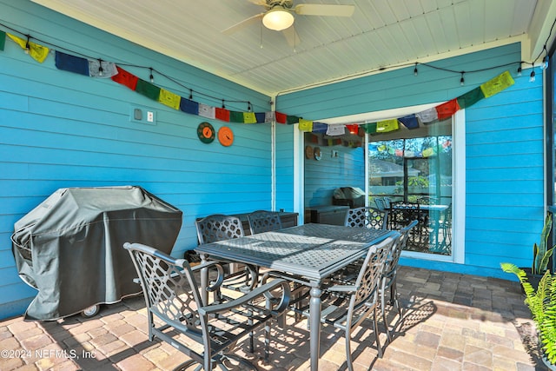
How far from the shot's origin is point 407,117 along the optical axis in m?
4.26

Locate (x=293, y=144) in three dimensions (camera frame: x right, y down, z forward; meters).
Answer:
(0.29, -0.78, 5.43)

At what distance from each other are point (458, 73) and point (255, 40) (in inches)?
110

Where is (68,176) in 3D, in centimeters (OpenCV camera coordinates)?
(-221, -9, 299)

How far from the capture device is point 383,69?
4.44 metres

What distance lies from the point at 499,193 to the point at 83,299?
480 centimetres

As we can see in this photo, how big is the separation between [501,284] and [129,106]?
5052mm

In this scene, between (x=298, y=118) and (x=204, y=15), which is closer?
(x=204, y=15)

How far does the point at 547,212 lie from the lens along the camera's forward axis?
3336 mm

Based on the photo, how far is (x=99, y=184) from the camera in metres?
3.21

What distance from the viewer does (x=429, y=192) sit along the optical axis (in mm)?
4332

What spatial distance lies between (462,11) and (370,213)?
2.44m

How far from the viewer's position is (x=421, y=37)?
3.55 m

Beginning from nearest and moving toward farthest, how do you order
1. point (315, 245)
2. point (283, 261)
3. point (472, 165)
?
point (283, 261), point (315, 245), point (472, 165)

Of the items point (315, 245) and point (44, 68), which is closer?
point (315, 245)

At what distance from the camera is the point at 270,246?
2.28 meters

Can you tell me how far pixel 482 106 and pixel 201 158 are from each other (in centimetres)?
395

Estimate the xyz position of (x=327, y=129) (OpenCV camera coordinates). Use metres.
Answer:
(0.88, -0.98, 5.02)

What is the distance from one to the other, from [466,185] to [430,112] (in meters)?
1.13

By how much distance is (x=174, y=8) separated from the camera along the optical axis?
294cm

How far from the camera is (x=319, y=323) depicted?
1.62 meters

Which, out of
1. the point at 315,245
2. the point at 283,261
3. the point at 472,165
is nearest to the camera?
the point at 283,261

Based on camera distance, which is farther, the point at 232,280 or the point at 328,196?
the point at 328,196
